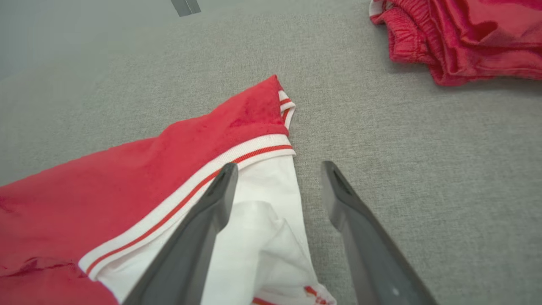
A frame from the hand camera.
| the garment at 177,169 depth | 6.1 inches. |
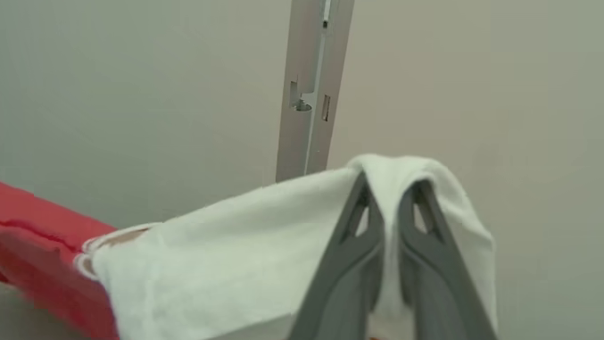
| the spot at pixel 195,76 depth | 25.4 inches. |
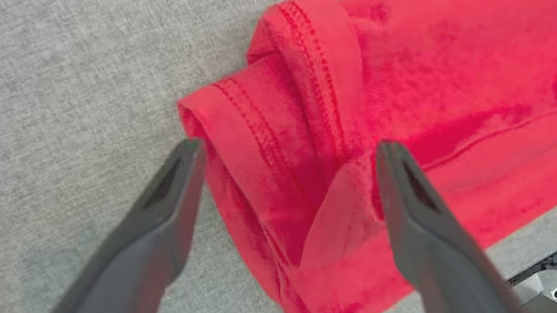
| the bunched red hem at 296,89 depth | 5.5 inches. |
